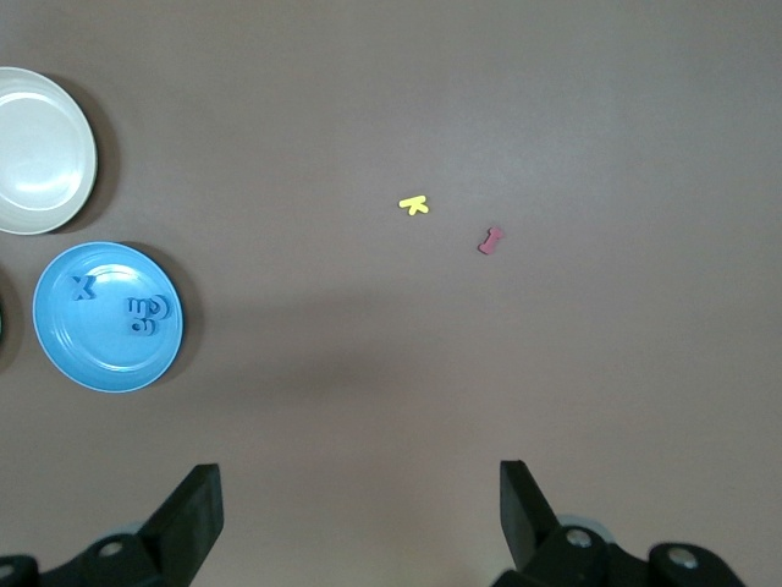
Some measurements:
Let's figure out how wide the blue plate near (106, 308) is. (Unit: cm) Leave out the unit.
19.9
